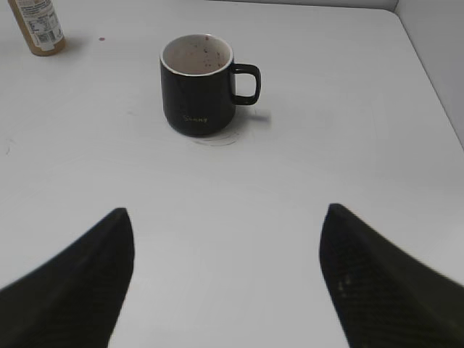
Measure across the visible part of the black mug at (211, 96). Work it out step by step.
Real size ≈ 11.3 cm
Endpoints: (206, 34), (215, 131)
Apparent size = √((215 − 206)² + (131 − 34)²) = 97 px
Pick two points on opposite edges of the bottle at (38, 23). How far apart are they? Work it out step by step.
Real size ≈ 4.9 cm
Endpoints: (22, 31), (56, 16)
Apparent size = √((56 − 22)² + (31 − 16)²) = 37 px
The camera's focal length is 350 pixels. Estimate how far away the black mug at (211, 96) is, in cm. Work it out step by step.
Distance = focal length × real size ÷ apparent size = 350 × 11.3 ÷ 97 = 40.8 cm
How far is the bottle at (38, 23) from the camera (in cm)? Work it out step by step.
Distance = focal length × real size ÷ apparent size = 350 × 4.9 ÷ 37 = 46.4 cm
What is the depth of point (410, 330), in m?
0.069
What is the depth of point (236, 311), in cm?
30.6
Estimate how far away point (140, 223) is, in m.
0.354
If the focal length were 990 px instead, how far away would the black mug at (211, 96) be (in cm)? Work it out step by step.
Distance = focal length × real size ÷ apparent size = 990 × 11.3 ÷ 97 = 115.3 cm
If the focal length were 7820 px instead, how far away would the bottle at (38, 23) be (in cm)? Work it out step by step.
Distance = focal length × real size ÷ apparent size = 7820 × 4.9 ÷ 37 = 1035.6 cm
